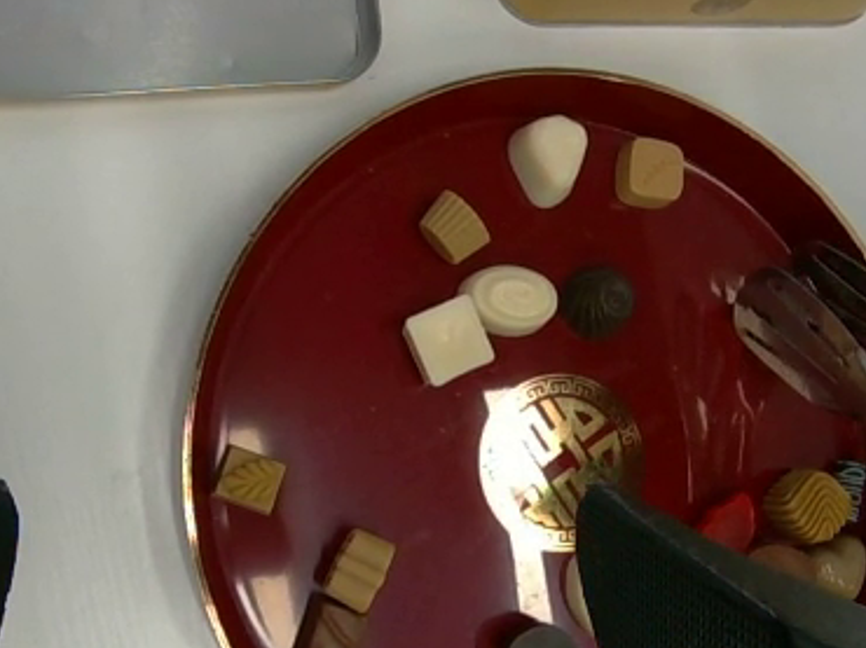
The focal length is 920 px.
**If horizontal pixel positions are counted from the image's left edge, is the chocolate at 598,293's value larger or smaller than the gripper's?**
Larger

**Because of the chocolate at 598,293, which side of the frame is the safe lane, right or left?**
Left

